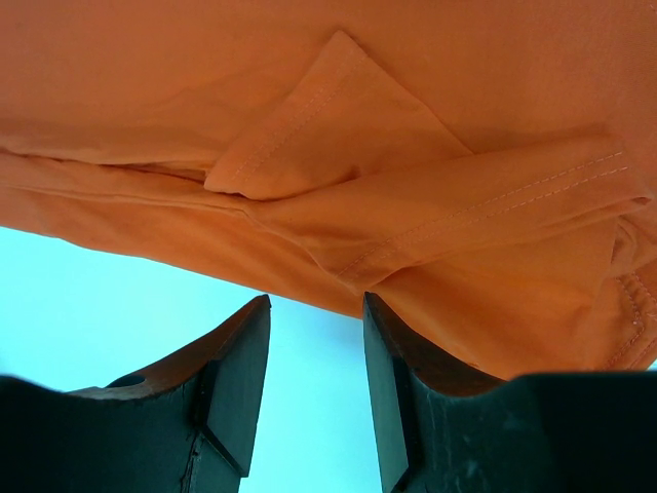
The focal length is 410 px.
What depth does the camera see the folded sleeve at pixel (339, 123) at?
Around 22.1cm
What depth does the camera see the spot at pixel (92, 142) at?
Around 28.2cm
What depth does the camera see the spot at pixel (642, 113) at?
Around 17.3cm
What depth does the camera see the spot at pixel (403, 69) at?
Around 20.3cm
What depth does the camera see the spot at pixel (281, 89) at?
Around 22.9cm
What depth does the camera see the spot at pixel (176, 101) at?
Around 25.5cm
